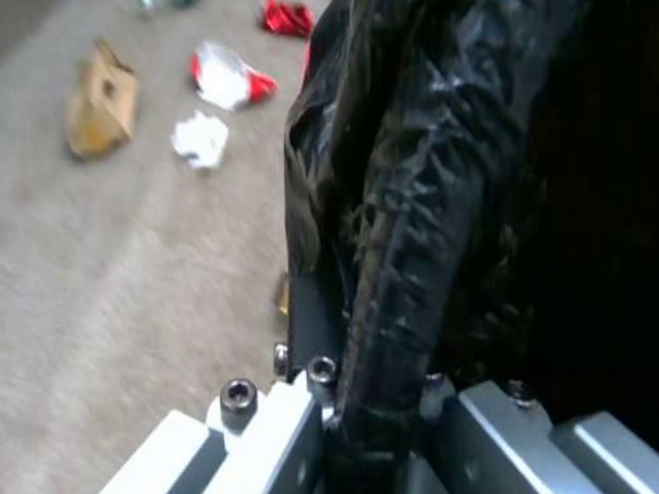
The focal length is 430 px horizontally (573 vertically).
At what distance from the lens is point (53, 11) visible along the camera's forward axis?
0.852 meters

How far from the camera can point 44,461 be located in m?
0.405

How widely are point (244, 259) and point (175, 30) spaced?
51.4cm

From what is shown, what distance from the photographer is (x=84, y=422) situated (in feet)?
1.425

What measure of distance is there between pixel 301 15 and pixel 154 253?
1.972 feet

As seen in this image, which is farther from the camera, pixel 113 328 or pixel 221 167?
pixel 221 167

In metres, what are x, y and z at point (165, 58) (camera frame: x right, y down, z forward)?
(-0.329, -0.282, 0.840)

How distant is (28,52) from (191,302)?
54.5cm

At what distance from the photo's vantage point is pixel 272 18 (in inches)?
38.00

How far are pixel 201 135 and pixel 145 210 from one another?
0.505 ft

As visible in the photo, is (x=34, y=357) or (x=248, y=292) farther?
(x=248, y=292)

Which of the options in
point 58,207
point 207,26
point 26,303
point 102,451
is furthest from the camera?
point 207,26

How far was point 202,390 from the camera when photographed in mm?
484

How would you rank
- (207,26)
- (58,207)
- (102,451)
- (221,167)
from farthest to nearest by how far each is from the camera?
(207,26) > (221,167) > (58,207) > (102,451)

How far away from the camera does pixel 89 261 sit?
1.795 ft

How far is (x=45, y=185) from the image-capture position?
0.600 metres

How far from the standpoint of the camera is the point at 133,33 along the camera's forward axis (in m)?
0.867

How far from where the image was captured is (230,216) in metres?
0.645

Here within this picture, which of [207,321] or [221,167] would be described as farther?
[221,167]

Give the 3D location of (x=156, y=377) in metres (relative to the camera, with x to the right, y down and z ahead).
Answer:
(-0.203, 0.114, 0.481)

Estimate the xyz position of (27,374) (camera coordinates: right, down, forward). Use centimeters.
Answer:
(-33.6, 10.6, 44.7)

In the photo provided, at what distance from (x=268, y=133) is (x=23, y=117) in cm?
40.2

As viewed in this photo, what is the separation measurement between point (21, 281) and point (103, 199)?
0.465 ft
